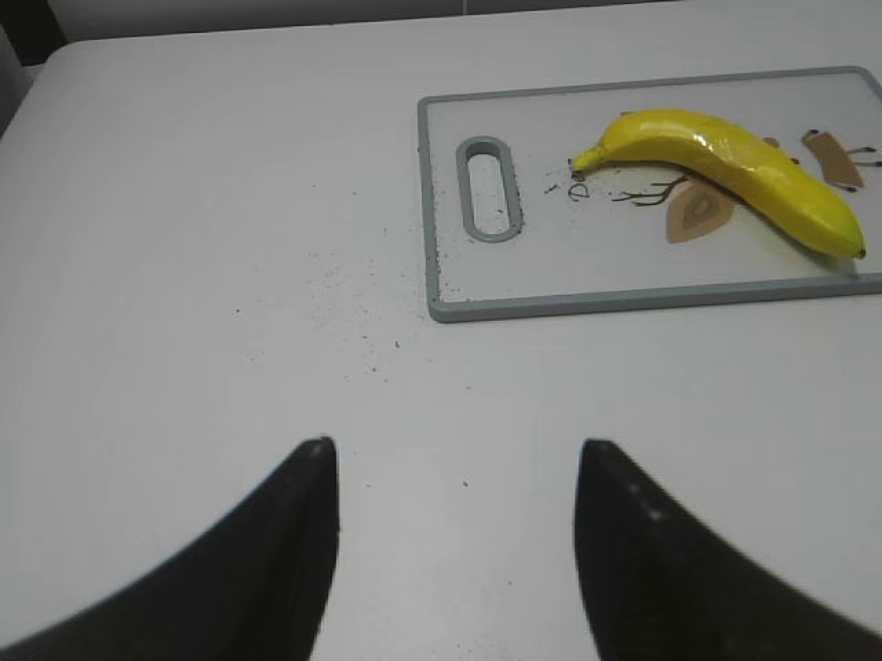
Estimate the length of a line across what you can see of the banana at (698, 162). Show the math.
True size ≈ 16.2 cm
Edges: (605, 132), (854, 213)
Apparent size = √((854 - 605)² + (213 - 132)²) = 262 px
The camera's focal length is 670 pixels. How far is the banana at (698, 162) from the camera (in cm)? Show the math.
Distance from the camera = focal length × true size / apparent size = 670 × 16.2 / 262 = 41.4 cm
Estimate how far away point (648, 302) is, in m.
0.409
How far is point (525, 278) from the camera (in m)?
0.429
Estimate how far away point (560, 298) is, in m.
0.416
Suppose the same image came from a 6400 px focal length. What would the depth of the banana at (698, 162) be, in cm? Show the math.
Distance from the camera = focal length × true size / apparent size = 6400 × 16.2 / 262 = 395.7 cm
